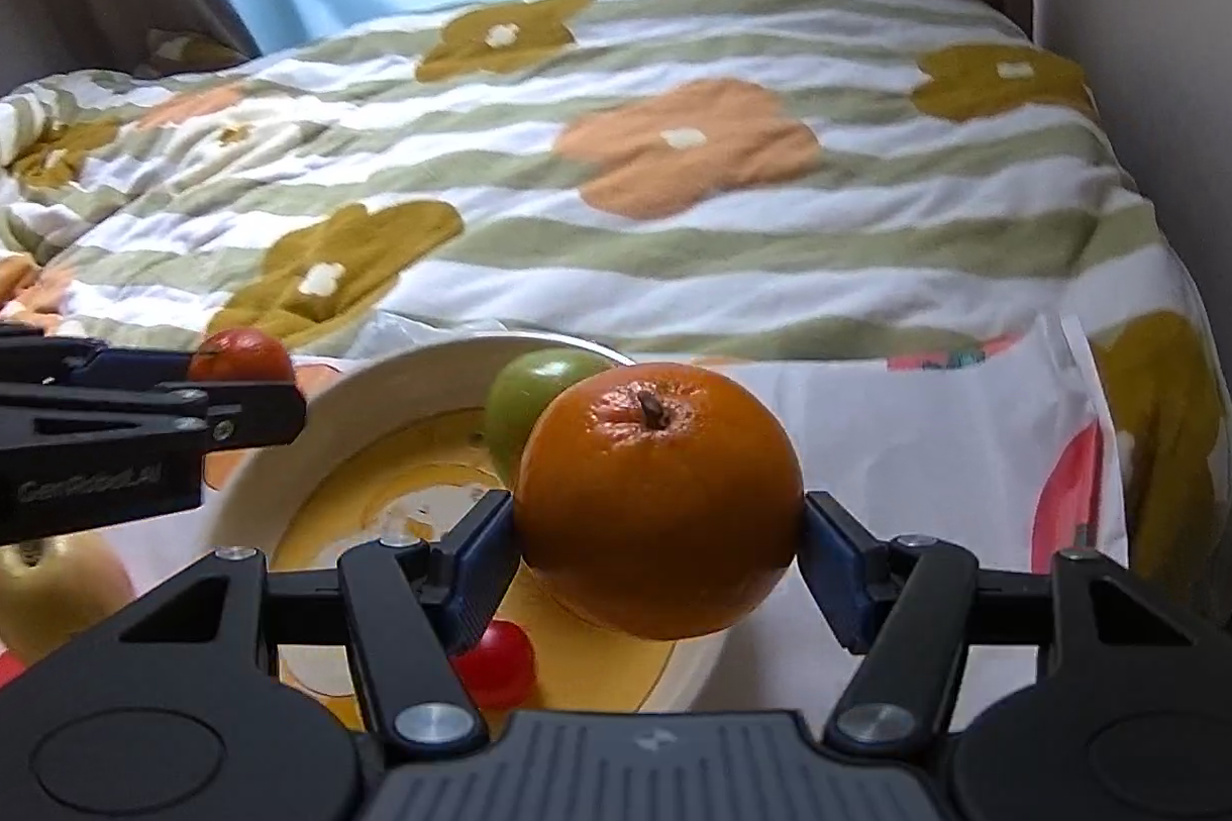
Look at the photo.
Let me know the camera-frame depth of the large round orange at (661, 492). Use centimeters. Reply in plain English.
In this image, the depth of the large round orange at (661, 492) is roughly 11.5 centimeters.

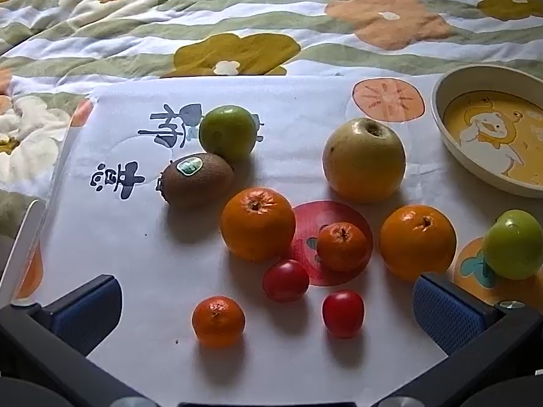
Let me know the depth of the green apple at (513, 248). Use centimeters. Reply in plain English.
In this image, the depth of the green apple at (513, 248) is roughly 30.4 centimeters.

